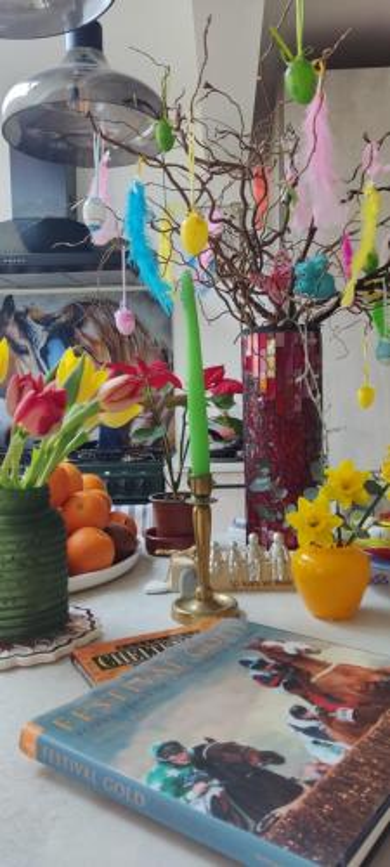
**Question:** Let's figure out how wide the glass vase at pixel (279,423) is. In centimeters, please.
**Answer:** 9.2 cm

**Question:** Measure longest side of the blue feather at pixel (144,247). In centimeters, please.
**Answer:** 17.3 cm

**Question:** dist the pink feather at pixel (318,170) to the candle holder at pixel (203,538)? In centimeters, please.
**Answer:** 42.0 cm

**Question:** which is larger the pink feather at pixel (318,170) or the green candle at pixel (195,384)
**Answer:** The green candle

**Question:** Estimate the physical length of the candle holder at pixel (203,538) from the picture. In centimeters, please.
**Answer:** 14.0 cm

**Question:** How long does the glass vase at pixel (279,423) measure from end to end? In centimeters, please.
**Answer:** 25.7 cm

